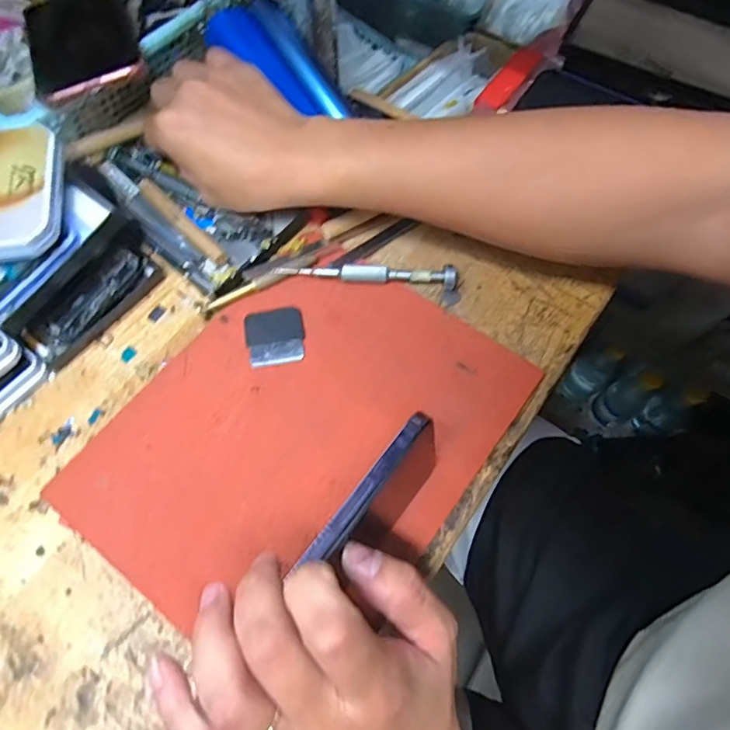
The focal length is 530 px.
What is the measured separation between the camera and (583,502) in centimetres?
49.9

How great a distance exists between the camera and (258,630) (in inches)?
7.91

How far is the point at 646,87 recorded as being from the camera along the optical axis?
1.490 feet

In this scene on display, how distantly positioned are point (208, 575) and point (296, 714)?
0.114 m

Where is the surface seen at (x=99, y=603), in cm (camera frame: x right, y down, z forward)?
(-14.9, 13.3, 29.8)

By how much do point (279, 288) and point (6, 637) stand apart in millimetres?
257

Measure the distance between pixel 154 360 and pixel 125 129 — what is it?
18.3cm

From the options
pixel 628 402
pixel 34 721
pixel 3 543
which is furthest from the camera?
pixel 628 402

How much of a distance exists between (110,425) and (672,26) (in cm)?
56.5

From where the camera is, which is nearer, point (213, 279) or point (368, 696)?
point (368, 696)

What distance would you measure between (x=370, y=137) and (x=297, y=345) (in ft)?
0.457

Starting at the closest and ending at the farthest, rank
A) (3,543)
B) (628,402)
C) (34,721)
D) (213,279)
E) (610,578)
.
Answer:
(34,721) → (3,543) → (213,279) → (610,578) → (628,402)

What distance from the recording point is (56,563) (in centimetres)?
30.6

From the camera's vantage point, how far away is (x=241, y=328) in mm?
364

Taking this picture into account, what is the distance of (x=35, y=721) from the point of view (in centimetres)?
27.3

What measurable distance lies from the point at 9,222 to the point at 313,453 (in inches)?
9.02

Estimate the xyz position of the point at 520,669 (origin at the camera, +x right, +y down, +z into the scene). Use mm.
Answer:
(128, 250, 439)

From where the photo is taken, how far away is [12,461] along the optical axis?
332 mm

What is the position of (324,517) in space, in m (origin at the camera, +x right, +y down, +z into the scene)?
(-0.024, 0.090, 0.314)

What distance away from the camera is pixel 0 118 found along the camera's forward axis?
35.6 centimetres

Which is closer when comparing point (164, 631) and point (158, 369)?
point (164, 631)

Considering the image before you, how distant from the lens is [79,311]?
0.359 m

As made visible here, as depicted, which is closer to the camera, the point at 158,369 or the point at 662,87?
the point at 158,369
